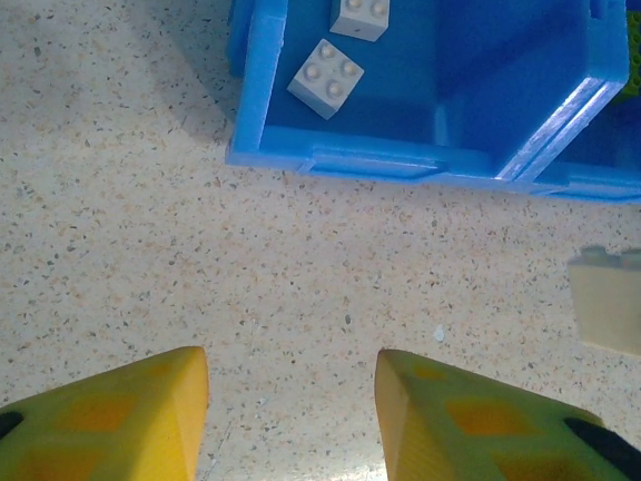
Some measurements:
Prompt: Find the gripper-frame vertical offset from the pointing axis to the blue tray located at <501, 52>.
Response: 4.5 centimeters up

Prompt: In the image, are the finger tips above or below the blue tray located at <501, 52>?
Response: below

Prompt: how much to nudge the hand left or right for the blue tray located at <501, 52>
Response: 11.1 centimeters right

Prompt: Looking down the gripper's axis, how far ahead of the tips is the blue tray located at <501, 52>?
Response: 17.7 centimeters

